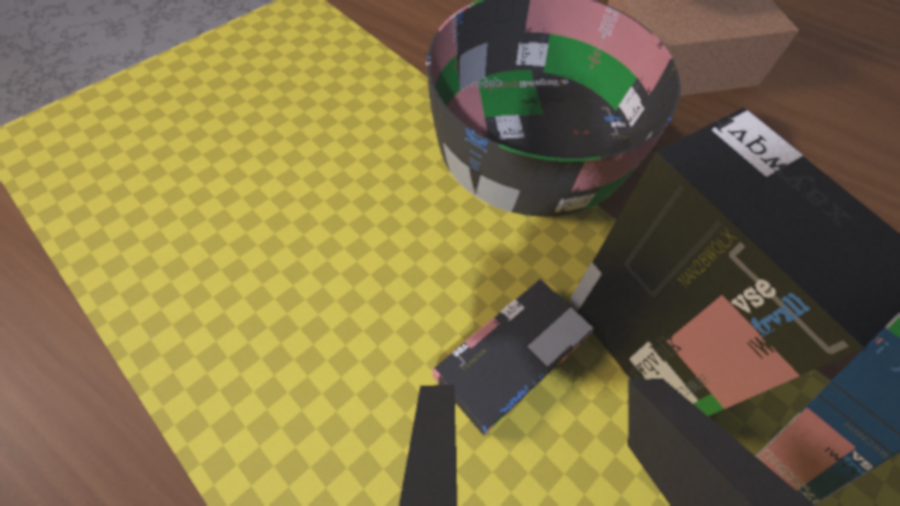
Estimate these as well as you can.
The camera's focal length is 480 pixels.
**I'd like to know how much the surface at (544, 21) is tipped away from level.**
85 degrees

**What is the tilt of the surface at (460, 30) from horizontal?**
86 degrees

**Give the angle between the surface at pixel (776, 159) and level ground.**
0 degrees

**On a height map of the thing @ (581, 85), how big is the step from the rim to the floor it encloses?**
5 centimeters

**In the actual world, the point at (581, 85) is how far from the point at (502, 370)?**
22 centimeters

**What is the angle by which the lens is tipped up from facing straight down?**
30 degrees

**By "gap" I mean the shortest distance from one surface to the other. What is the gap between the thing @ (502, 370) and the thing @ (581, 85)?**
4 centimeters

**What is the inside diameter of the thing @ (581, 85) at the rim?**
14 centimeters

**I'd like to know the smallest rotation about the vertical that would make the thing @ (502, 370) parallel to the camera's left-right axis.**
41 degrees

